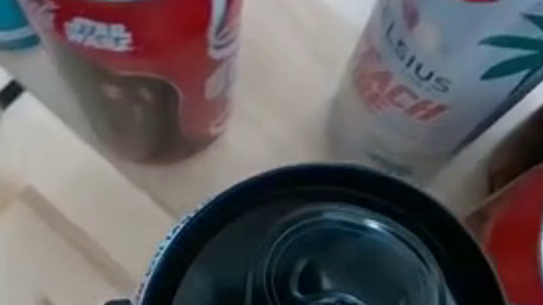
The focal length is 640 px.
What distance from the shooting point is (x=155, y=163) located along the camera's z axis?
26.8 centimetres

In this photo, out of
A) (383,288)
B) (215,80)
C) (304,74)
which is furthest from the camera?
(304,74)

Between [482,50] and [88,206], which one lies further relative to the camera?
[88,206]

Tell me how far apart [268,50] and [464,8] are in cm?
15.0

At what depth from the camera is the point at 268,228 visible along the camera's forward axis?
96 millimetres

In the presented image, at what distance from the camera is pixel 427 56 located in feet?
0.59

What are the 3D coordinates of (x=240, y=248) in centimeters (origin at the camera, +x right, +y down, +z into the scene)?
(-0.5, 1.4, 9.6)

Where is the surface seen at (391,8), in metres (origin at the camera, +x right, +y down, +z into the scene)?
(0.034, -0.040, 0.187)

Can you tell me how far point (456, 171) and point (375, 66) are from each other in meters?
0.10

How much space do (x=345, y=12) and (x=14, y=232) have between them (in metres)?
0.25

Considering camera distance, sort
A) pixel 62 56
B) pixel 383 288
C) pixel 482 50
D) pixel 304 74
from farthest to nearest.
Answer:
pixel 304 74
pixel 62 56
pixel 482 50
pixel 383 288

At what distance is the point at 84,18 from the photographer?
6.59 inches

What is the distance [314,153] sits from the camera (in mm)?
283

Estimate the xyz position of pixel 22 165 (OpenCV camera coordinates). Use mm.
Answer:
(-161, 9, 419)

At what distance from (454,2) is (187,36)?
7.0 centimetres

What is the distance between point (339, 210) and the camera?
9.7 centimetres

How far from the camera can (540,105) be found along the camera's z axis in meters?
0.26

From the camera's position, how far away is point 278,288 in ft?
0.31

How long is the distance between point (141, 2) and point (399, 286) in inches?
4.03

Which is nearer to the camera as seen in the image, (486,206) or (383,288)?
(383,288)

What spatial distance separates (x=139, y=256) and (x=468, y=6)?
301mm

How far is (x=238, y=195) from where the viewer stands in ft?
0.32

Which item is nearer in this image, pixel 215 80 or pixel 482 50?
pixel 482 50
